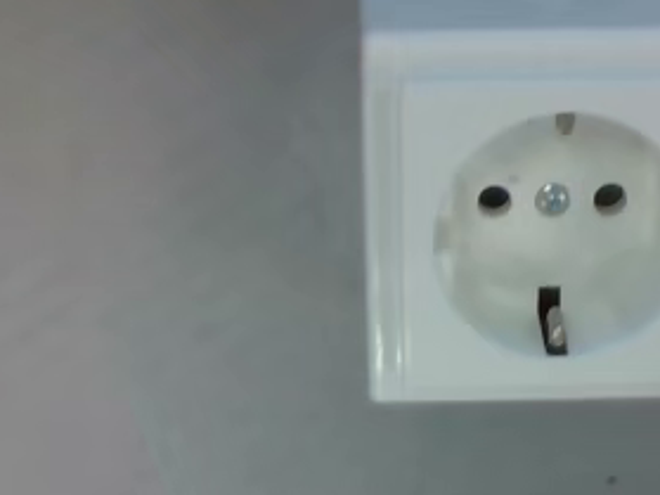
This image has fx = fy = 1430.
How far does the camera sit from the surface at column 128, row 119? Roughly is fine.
Depth: 0.27 m.
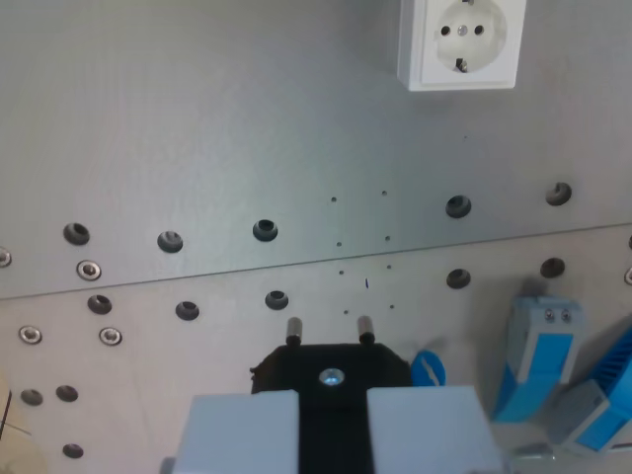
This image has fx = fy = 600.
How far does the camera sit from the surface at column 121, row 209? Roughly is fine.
Depth: 0.43 m.
